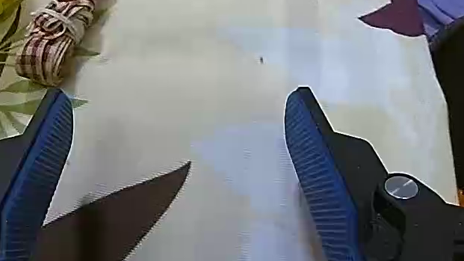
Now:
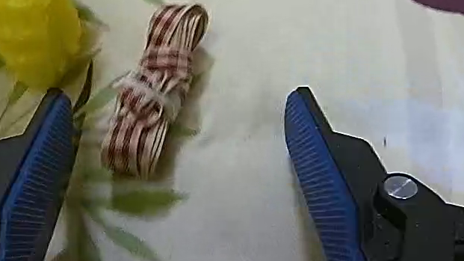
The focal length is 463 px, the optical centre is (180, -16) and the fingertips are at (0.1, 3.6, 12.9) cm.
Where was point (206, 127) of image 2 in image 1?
[106, 49]
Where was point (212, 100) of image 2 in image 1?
[113, 29]
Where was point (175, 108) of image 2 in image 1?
[78, 31]
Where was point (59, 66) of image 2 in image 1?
out of view
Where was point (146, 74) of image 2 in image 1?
[55, 3]
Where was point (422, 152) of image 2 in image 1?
[298, 70]
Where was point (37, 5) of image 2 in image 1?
out of view
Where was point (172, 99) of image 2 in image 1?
[75, 22]
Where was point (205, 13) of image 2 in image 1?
out of view
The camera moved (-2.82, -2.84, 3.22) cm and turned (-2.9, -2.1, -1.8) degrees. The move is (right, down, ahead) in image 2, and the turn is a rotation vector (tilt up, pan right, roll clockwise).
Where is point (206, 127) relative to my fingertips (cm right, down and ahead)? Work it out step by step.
In image 1: (106, 49)
Lens distortion: small
Corrected for the turn = (106, 49) rotated by (2.9, 2.1, 1.8) degrees = (122, 23)
Shift in y = 23 - 127 = -104 px
Pixels from centre = 23 - (-16) = 39 px
Depth = (focal length * move down - pixels from centre * move ahead) / shift = (463 * (-2.84) - 39 * 3.22) / (-104) = (-1314.92 - 125.58) / (-104) = -1440.5 / (-104) = 13.9 cm
Right of the camera = (x - centre x) * depth / focal length = (206 - 180) * 13.9 / 463 = 0.8 cm
Down from the camera = (y - centre y) * depth / focal length = (127 - (-16)) * 13.9 / 463 = 4.3 cm
Offset = (right, down, depth) - fingertips = (0.8, 4.3, 13.9) - (0.1, 3.6, 12.9) = (0.7, 0.7, 1.0) cm
Would the fingertips close on that exact spot? maybe
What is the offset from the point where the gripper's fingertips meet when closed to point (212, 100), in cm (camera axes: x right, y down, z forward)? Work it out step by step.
In image 1: (113, 29)
Lens distortion: small
Corrected for the turn = (113, 29) rotated by (2.9, 2.1, 1.8) degrees = (129, 3)
Shift in y = 3 - 100 = -97 px
Pixels from centre = 3 - (-16) = 19 px
Depth = (focal length * move down - pixels from centre * move ahead) / shift = (463 * (-2.84) - 19 * 3.22) / (-97) = (-1314.92 - 61.18) / (-97) = -1376.1 / (-97) = 14.2 cm
Right of the camera = (x - centre x) * depth / focal length = (212 - 180) * 14.2 / 463 = 1.0 cm
Down from the camera = (y - centre y) * depth / focal length = (100 - (-16)) * 14.2 / 463 = 3.6 cm
Offset = (right, down, depth) - fingertips = (1.0, 3.6, 14.2) - (0.1, 3.6, 12.9) = (0.9, 0.0, 1.3) cm
Would the fingertips close on that exact spot? maybe
